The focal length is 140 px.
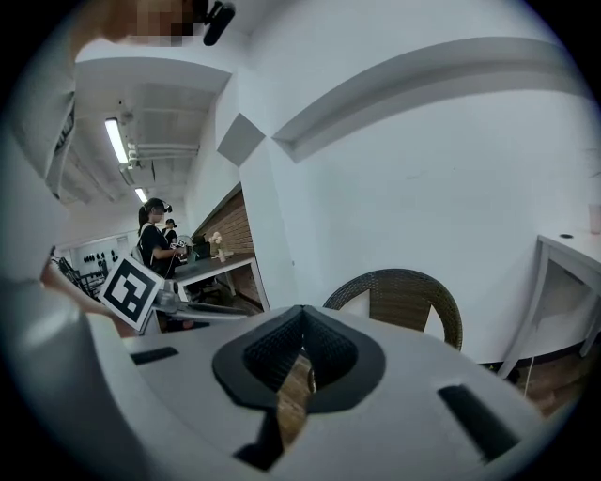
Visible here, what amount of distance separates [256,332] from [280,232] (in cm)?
69.8

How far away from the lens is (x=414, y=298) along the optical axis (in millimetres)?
442

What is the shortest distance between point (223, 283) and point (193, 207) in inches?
77.99

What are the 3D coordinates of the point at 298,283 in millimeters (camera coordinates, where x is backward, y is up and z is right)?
(-752, -253, -26)

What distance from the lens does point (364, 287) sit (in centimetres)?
61.3

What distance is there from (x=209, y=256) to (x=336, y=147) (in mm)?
2392

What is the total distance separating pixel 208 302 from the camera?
6.467 feet

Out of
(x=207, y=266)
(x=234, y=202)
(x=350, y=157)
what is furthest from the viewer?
(x=234, y=202)

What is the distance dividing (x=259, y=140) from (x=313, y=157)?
0.339 metres

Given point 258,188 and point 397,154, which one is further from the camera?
point 258,188

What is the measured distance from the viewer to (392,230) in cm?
55.0

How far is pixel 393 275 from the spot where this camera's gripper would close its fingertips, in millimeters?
598

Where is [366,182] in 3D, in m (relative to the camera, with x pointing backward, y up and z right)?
(-0.583, 0.244, 0.286)

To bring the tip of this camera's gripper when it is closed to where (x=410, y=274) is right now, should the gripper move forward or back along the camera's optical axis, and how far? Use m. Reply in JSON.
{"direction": "forward", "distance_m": 0.370}

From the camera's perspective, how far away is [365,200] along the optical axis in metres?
0.603

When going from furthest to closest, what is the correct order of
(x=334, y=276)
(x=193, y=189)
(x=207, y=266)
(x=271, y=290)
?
1. (x=193, y=189)
2. (x=207, y=266)
3. (x=271, y=290)
4. (x=334, y=276)

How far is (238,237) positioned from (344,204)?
1.369m

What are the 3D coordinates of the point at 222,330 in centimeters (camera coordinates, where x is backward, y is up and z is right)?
(-6.7, -5.4, -4.7)

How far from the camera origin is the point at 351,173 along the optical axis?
2.031 ft

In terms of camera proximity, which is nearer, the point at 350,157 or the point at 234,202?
the point at 350,157

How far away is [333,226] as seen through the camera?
0.741 metres

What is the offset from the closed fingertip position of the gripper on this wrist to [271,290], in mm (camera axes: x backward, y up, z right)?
(-843, -326, -211)

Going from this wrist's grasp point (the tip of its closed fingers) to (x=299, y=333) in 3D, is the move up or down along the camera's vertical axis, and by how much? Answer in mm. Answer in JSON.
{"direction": "down", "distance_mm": 20}

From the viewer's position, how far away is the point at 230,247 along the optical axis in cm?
188.5

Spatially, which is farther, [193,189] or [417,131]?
[193,189]

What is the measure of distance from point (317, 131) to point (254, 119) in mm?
367

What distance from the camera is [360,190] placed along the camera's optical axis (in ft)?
2.005
